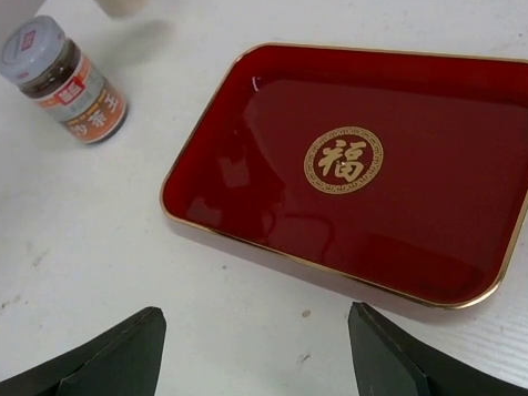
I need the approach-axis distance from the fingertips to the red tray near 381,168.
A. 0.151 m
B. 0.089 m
A

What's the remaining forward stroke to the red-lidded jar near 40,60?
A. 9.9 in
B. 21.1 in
A

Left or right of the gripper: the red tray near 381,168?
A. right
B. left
A

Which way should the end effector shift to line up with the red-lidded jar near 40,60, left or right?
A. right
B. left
B

